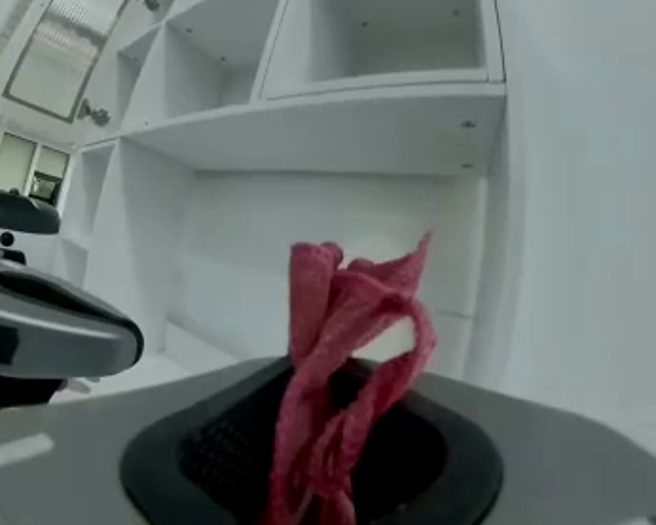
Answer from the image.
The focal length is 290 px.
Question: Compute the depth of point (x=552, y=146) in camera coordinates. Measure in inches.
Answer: 14.5 inches.

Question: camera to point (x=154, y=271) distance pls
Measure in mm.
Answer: 622 millimeters.

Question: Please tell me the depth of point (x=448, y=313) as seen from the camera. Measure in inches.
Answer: 17.2 inches.

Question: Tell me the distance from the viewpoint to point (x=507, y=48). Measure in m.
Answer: 0.194 meters.

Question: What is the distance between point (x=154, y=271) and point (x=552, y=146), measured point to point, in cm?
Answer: 84.1 centimeters.

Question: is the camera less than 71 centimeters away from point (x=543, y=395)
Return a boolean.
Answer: True

